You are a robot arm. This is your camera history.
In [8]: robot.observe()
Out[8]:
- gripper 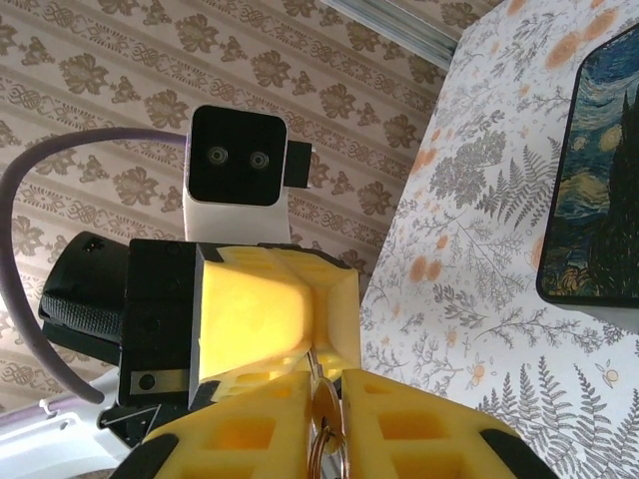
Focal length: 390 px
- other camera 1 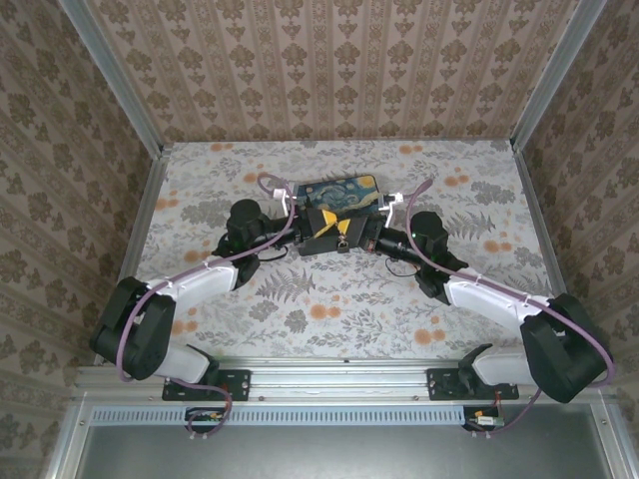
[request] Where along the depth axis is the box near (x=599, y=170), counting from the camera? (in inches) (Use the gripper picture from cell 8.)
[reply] 9 in.
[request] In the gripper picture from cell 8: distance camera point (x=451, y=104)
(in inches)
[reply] 25 in.
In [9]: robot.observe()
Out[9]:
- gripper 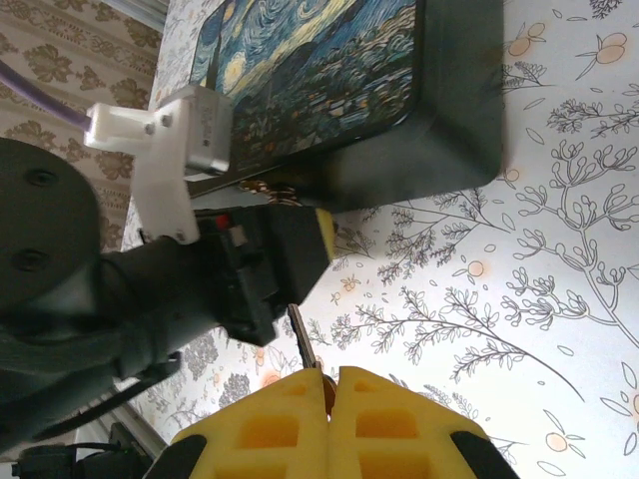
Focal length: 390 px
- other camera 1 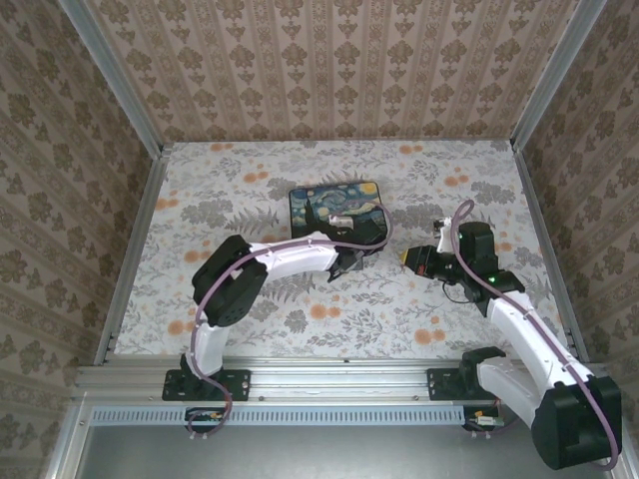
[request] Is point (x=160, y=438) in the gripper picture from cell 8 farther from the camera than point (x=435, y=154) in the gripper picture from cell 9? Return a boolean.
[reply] False
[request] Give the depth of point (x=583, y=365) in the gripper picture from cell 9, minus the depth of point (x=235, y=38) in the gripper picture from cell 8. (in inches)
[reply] -20 in.
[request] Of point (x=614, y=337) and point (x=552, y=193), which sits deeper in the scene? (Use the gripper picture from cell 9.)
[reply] Point (x=552, y=193).
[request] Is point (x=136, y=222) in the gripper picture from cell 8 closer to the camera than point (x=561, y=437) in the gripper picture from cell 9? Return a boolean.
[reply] False
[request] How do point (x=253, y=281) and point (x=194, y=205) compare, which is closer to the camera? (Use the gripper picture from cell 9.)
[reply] Point (x=253, y=281).
